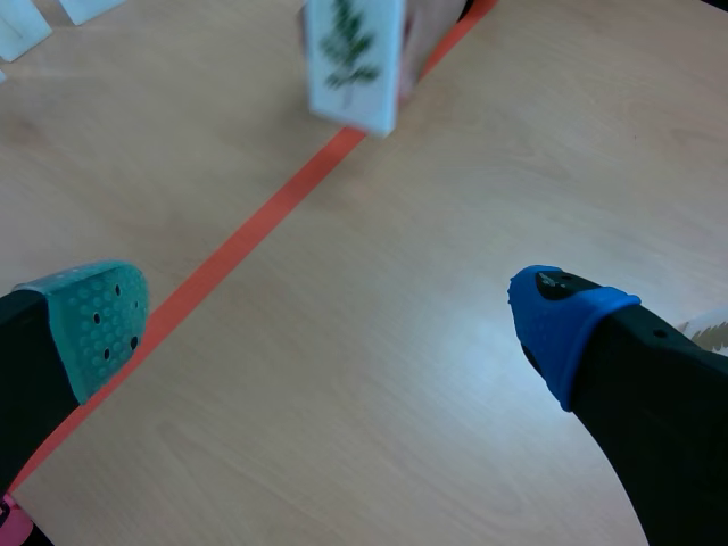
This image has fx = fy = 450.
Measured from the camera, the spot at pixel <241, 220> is 343 mm away.
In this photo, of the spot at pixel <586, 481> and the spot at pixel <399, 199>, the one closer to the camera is the spot at pixel <586, 481>.
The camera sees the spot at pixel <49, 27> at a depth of 414 mm.
